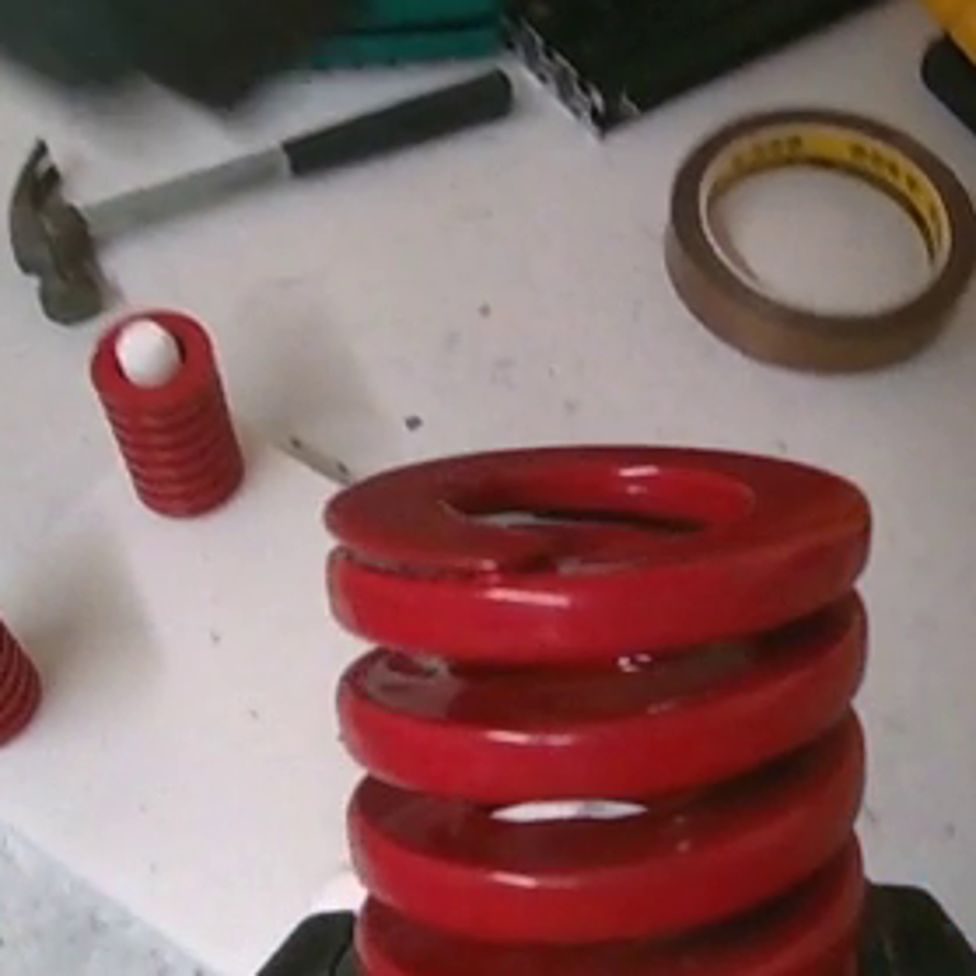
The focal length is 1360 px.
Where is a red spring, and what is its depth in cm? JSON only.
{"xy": [603, 732], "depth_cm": 7.4}
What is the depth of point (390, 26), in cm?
45.7
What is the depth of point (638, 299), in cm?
43.0
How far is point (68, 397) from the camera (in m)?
0.396
